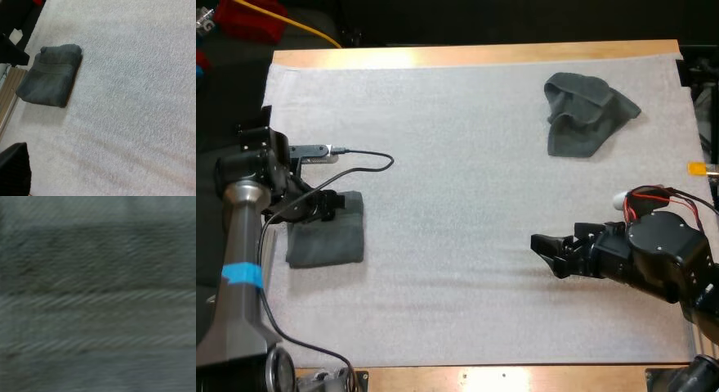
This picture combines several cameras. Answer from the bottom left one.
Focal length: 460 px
Relative to the camera, the folded towel seen at column 127, row 326 sits at a depth of 21.9 cm.
From the surface at column 108, row 370 to the folded towel seen at column 127, row 326 it is 2.4 cm.
The surface at column 121, row 362 has a depth from the camera of 22.2 cm.
The camera's distance to the surface at column 108, row 370 comes out to 22.3 cm.
The distance between the lens and the surface at column 156, row 262 is 21.3 cm.
Straight-line distance, the surface at column 16, row 329 to the surface at column 4, row 351: 1.3 cm.
